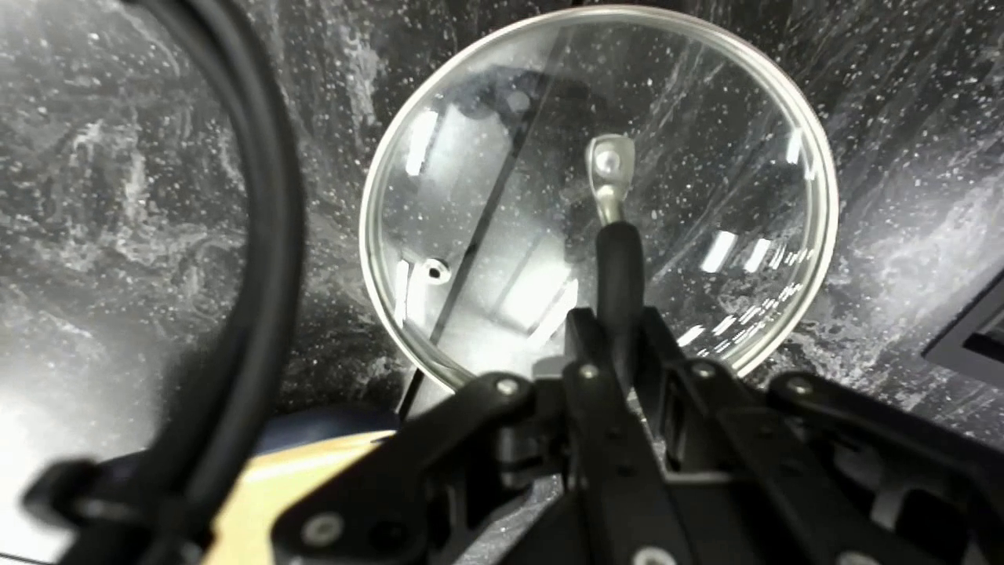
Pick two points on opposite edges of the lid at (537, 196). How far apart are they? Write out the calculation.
Actual size ≈ 16.8 cm
Edges: (363, 204), (834, 183)
Size in the image = √((834 − 363)² + (204 − 183)²) = 471 px
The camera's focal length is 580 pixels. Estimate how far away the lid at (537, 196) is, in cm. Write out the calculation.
Depth = focal length × actual size / size in the image = 580 × 16.8 / 471 = 20.7 cm
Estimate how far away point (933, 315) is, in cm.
26.7
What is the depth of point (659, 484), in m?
0.09
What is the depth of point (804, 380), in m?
0.12
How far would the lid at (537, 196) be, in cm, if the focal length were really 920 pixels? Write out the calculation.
Depth = focal length × actual size / size in the image = 920 × 16.8 / 471 = 32.8 cm
